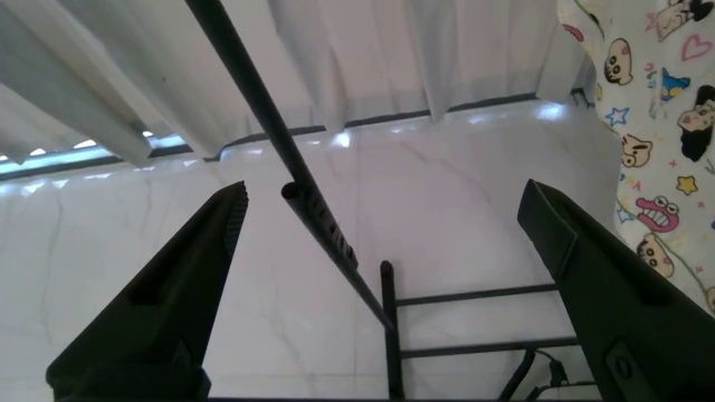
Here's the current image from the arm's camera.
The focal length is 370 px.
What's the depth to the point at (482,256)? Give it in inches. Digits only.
41.6
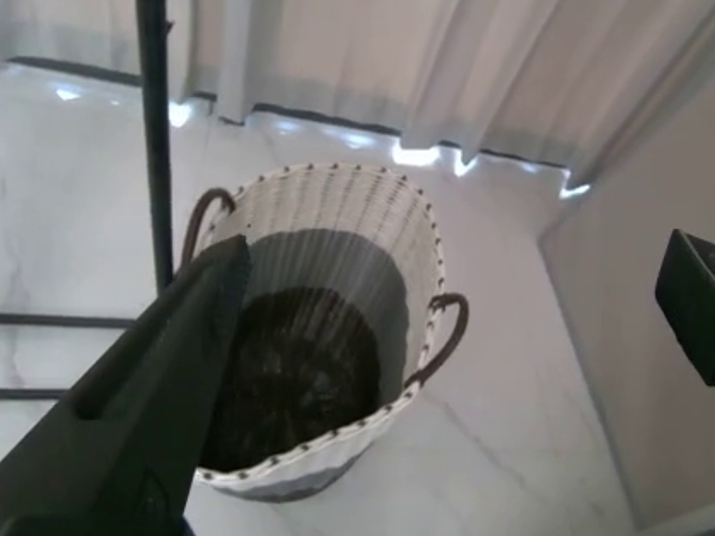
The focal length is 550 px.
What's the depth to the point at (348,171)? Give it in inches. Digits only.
33.2
